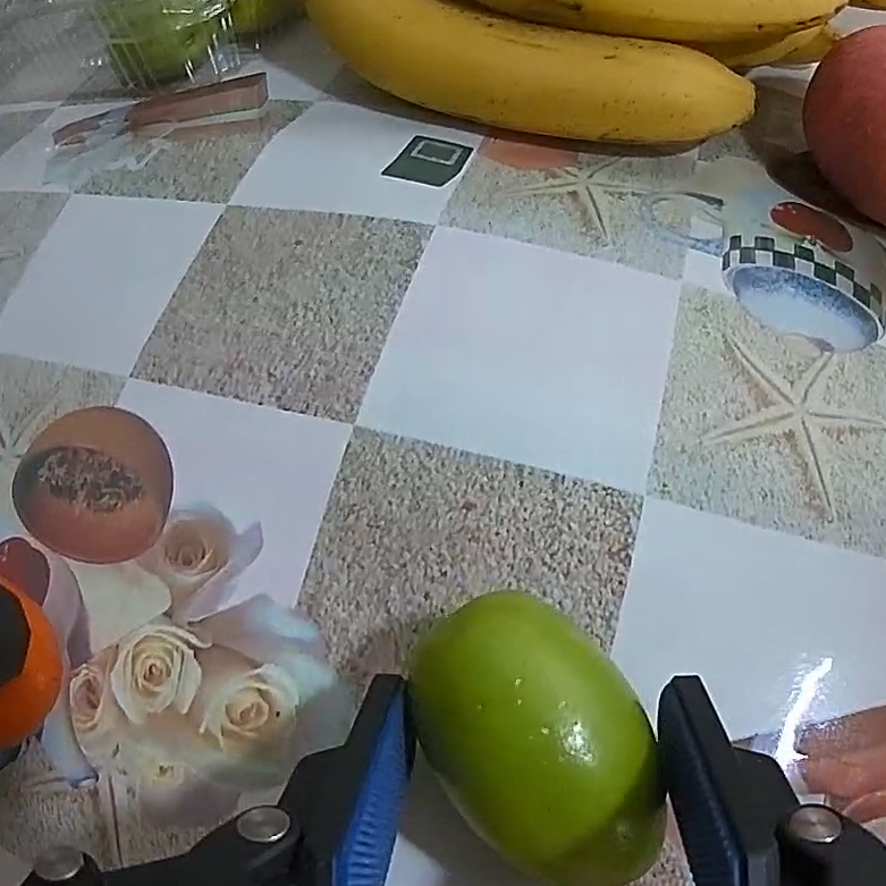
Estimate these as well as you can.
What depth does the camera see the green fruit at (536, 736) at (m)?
0.100 m
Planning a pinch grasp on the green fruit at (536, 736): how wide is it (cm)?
3.3 cm
